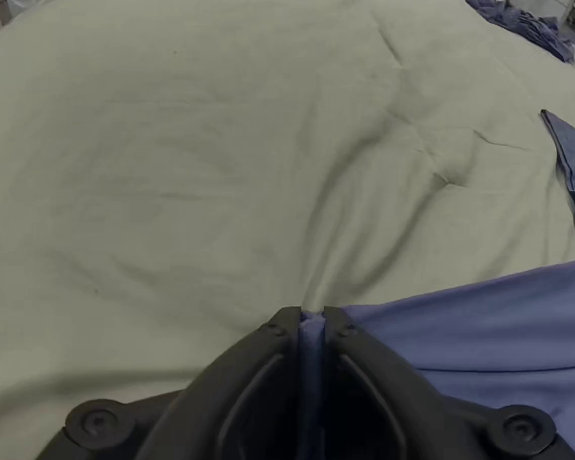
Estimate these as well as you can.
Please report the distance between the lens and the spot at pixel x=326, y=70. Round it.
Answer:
Depth: 0.21 m.
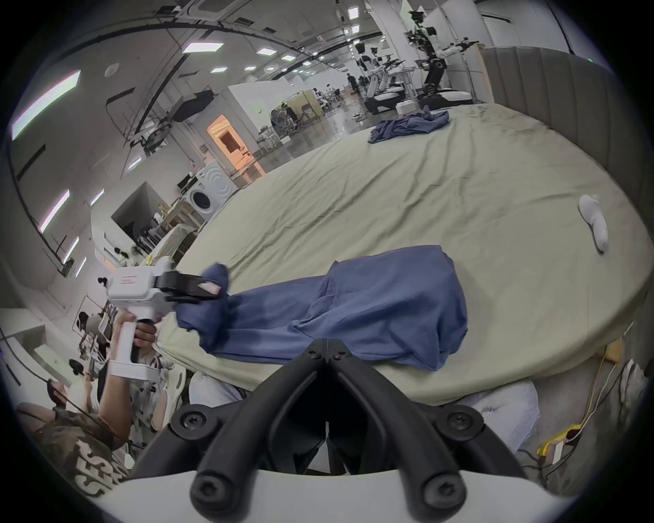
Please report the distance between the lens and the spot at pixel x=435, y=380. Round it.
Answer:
Depth: 0.16 m.
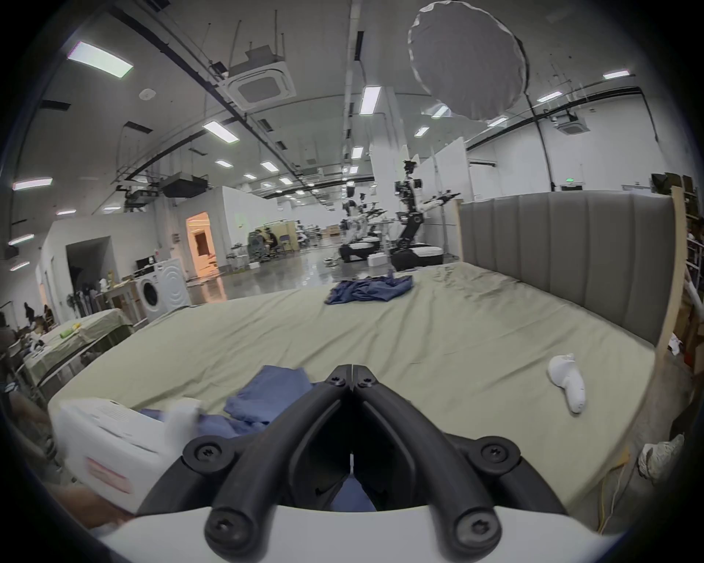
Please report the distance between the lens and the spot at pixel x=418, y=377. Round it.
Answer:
Depth: 0.35 m.
